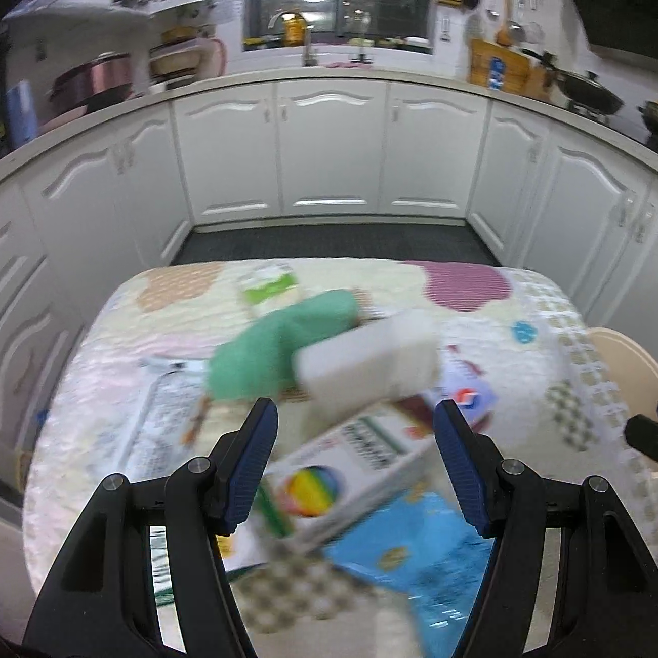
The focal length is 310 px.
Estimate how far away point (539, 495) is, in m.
0.06
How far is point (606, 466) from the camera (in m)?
0.18
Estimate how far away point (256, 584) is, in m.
0.14
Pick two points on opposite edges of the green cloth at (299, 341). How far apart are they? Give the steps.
Actual span ~ 13.3 cm
Endpoints: (206, 389), (361, 311)
Span in pixels = sqrt((361 - 206)**2 + (389 - 311)**2) = 174 px
